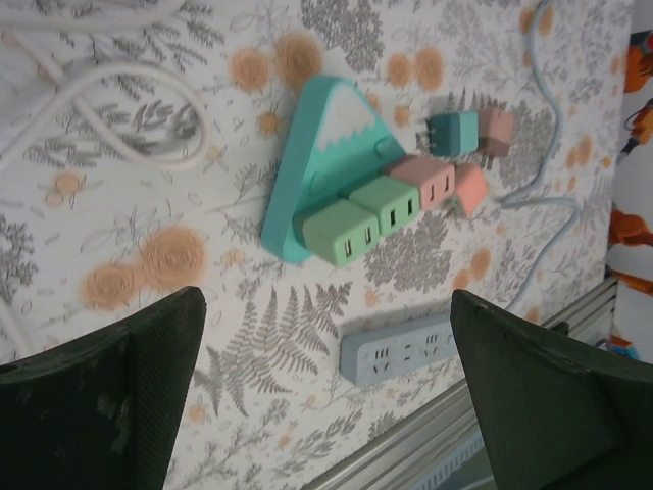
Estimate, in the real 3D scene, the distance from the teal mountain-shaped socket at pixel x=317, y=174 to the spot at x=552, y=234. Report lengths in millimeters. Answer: 463
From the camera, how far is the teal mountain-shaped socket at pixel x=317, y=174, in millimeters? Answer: 279
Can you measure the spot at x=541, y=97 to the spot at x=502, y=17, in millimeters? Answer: 126
